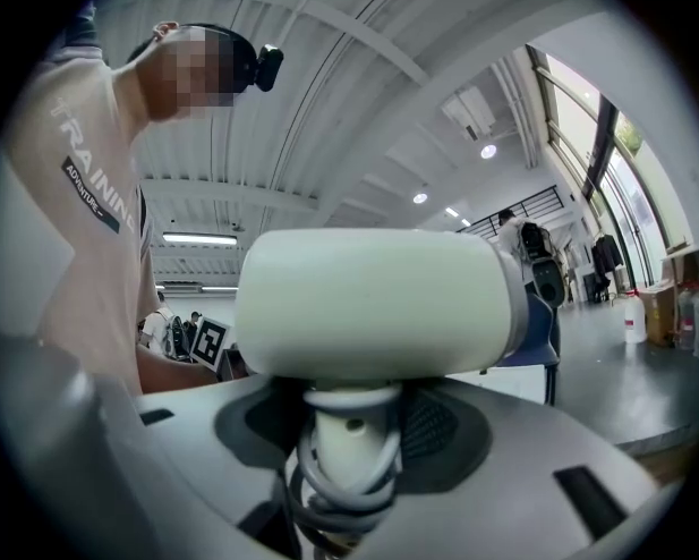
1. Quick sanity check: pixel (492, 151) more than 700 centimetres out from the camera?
no
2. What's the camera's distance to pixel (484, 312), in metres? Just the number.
0.056
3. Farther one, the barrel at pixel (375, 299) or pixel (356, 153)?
pixel (356, 153)
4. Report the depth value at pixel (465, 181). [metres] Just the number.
5.020
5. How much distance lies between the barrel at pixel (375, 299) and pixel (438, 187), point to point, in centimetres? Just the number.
778.2
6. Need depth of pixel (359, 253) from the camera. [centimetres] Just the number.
6.1
